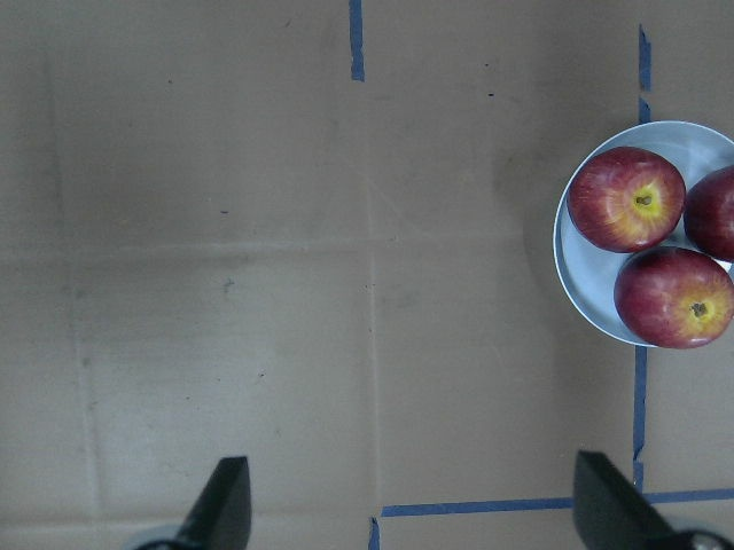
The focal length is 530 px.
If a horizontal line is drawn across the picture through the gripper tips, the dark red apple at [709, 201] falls above it.
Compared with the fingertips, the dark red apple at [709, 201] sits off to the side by 24.1cm to the right.
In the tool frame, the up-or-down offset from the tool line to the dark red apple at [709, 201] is 9.1cm up.
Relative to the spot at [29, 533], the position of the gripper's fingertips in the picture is higher.
